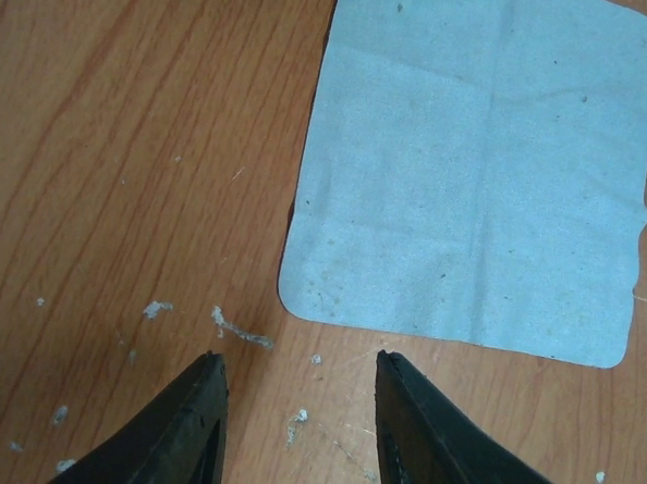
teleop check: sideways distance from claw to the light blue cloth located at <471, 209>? right 5.8 cm
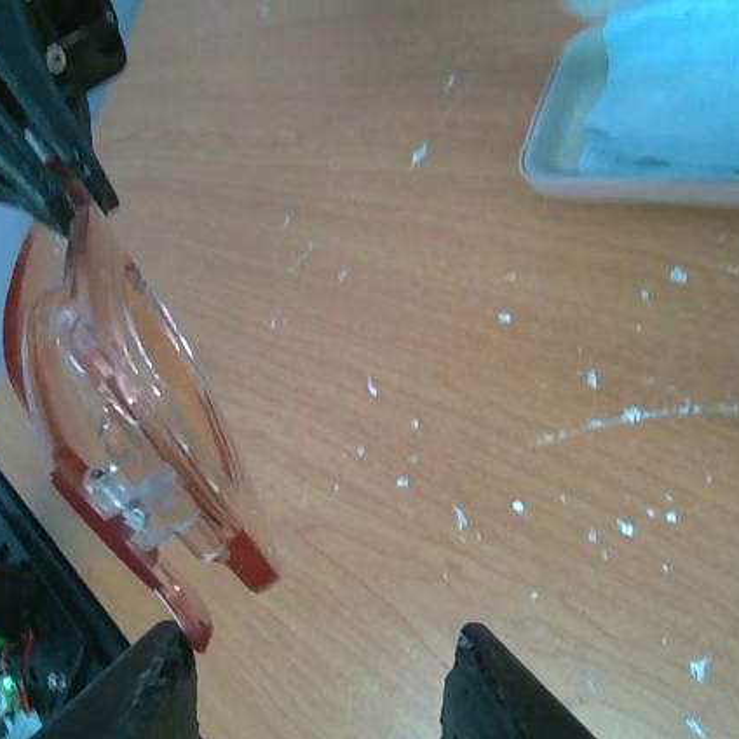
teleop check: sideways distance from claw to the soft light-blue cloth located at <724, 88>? right 14.0 cm
